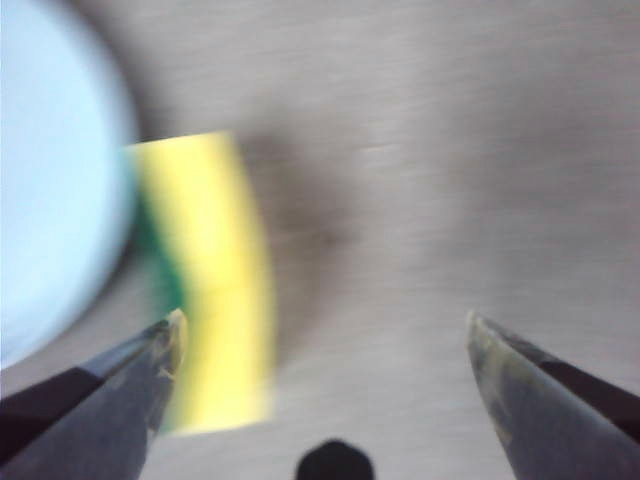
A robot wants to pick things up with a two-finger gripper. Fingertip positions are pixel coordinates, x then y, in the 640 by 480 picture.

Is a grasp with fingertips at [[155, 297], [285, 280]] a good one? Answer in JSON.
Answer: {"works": true}

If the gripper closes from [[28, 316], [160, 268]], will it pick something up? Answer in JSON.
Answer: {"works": false, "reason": "finger_hits_object"}

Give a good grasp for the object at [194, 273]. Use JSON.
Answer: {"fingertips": [[146, 299], [293, 262]]}

